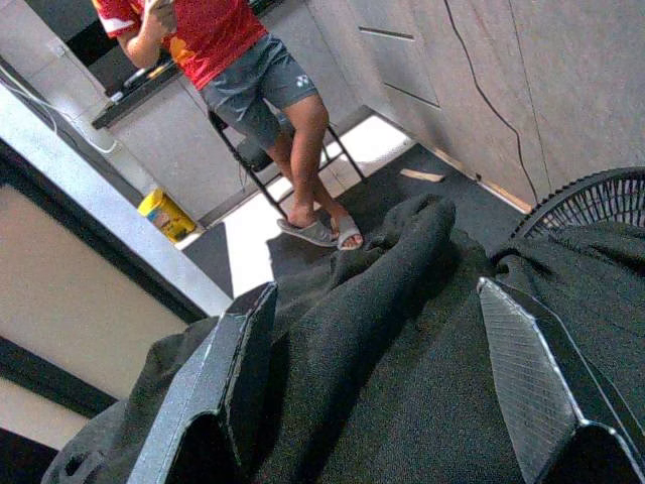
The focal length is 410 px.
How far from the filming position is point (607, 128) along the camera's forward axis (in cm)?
68.4

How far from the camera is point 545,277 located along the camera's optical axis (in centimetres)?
13.0

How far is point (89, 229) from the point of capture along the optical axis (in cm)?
87.1

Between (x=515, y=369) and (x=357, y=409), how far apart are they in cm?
3.5

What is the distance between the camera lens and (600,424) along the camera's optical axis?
0.064m

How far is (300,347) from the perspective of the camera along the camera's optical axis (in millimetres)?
100

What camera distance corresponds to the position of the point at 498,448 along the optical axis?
3.31 inches

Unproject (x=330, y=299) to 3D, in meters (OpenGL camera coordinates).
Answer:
(0.001, -0.016, -0.115)

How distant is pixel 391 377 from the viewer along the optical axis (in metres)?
0.100

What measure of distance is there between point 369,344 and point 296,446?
0.030 meters

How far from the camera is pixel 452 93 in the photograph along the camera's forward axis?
1115 mm

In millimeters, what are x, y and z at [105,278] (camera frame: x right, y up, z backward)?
(-470, -79, -873)

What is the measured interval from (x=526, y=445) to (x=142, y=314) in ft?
3.135

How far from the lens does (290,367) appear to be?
3.83 inches

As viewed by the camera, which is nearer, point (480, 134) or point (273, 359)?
point (273, 359)

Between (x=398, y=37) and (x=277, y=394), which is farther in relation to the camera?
(x=398, y=37)

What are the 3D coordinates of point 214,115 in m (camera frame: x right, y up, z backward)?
(-0.375, 0.423, -1.376)

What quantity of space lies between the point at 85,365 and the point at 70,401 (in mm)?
75

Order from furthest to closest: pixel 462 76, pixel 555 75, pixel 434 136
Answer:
pixel 434 136
pixel 462 76
pixel 555 75

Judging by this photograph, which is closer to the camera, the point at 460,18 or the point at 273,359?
the point at 273,359

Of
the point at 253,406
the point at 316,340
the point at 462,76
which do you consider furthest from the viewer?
the point at 462,76

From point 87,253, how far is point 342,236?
0.799 metres

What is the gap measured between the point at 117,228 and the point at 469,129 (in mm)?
948
